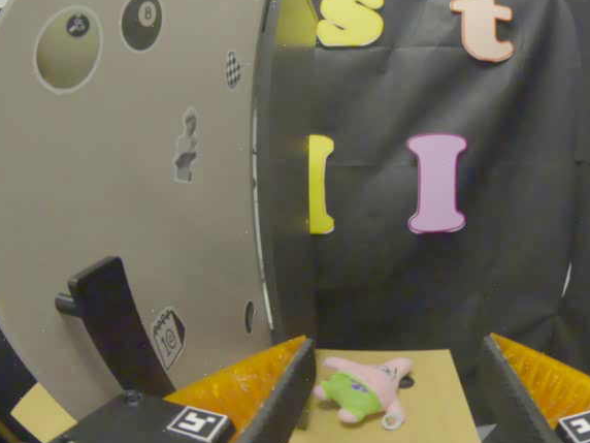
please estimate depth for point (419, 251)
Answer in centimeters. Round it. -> It's 88 centimeters away.
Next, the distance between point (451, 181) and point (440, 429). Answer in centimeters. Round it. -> They're about 72 centimeters apart.
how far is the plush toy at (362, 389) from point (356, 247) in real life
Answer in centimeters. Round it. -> They're about 46 centimeters apart.
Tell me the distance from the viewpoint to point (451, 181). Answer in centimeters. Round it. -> Approximately 81 centimeters.
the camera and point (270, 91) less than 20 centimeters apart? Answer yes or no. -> No.
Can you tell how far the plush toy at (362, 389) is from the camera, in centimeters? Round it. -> Roughly 61 centimeters from the viewpoint.
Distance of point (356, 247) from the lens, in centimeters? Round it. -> Around 92 centimeters.
